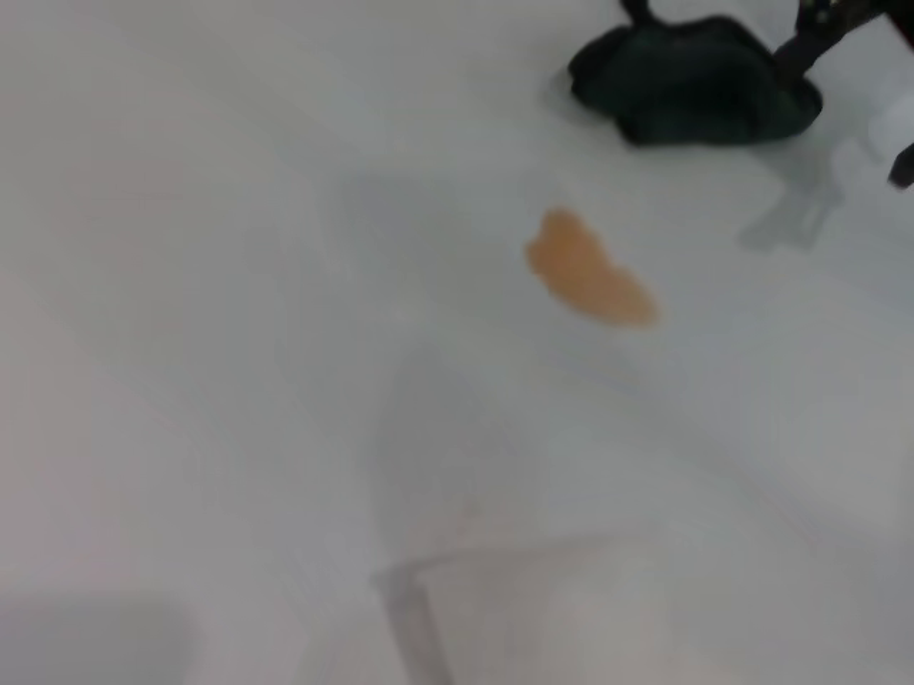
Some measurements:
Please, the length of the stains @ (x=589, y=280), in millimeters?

58 millimeters, roughly.

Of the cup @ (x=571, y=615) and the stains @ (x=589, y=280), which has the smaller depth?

The cup is in front.

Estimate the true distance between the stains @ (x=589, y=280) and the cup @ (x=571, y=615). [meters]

~0.142 meters

